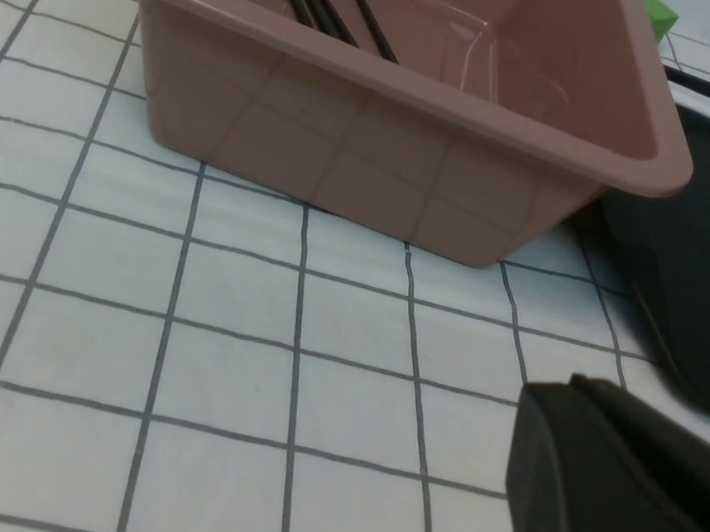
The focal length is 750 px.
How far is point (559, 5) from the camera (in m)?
0.426
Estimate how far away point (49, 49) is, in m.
0.339
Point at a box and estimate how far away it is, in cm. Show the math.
Pixel: (406, 150)
Endpoints: (146, 105), (674, 105)
Size in the image = 674 - 146 = 528 px
Actual size ≈ 20.9 cm
Distance from the camera = focal length · actual size / size in the image = 750 · 20.9 / 528 = 29.7 cm
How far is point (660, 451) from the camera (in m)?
0.096
